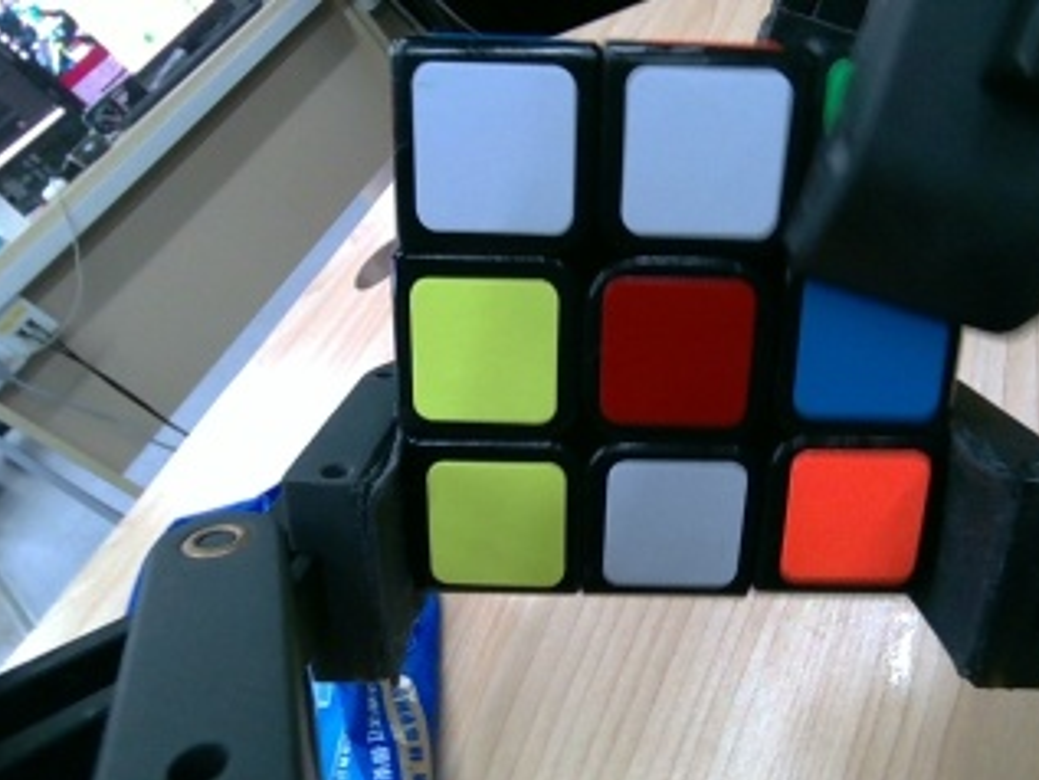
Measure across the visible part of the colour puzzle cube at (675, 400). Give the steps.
Actual size ~ 5.9 cm
Endpoints: (675, 47), (675, 591)
Size in the image = 591 - 47 = 544 px
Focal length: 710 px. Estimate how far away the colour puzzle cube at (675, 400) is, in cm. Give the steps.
Distance from the camera = focal length * actual size / size in the image = 710 * 5.9 / 544 = 7.7 cm
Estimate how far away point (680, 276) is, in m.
0.074
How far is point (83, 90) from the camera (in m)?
1.614
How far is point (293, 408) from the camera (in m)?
0.402
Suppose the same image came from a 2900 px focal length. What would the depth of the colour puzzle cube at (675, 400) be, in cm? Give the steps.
Distance from the camera = focal length * actual size / size in the image = 2900 * 5.9 / 544 = 31.5 cm
